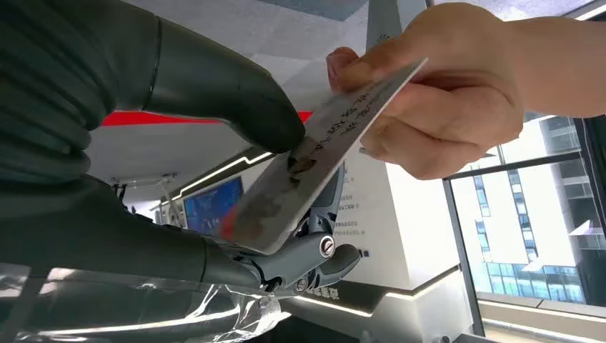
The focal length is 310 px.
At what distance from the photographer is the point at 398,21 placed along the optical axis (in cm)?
120.1

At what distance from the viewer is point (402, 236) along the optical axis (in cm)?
316.7

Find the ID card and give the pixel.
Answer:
(322, 150)

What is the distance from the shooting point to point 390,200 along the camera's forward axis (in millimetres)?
3220

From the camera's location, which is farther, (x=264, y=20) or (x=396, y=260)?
(x=396, y=260)

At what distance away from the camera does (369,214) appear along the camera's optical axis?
3.475m

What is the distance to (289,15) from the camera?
6.084ft

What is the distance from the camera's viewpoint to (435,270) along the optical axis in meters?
3.421

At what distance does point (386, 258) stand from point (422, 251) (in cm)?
41.1

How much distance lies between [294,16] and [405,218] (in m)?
2.296

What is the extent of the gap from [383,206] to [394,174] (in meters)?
0.370

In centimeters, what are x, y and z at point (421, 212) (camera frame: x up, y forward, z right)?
(-41.8, 346.5, 133.8)

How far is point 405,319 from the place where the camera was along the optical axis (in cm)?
316.7

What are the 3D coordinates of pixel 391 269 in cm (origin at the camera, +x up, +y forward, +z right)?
(-99.6, 327.0, 95.1)

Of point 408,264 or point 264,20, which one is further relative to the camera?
point 408,264

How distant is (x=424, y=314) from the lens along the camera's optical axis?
315.0 centimetres

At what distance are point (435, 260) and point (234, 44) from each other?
9.946ft
